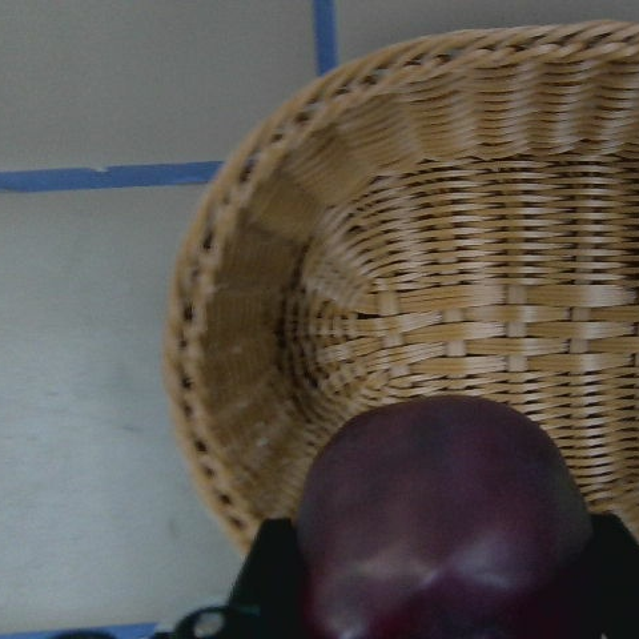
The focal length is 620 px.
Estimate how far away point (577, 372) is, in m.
0.31
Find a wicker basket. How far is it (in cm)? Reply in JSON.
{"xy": [519, 218], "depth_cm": 29.6}
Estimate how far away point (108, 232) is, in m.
0.29
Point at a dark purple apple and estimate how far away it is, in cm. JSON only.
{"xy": [443, 518], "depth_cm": 11.9}
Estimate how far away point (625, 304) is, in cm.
30.9
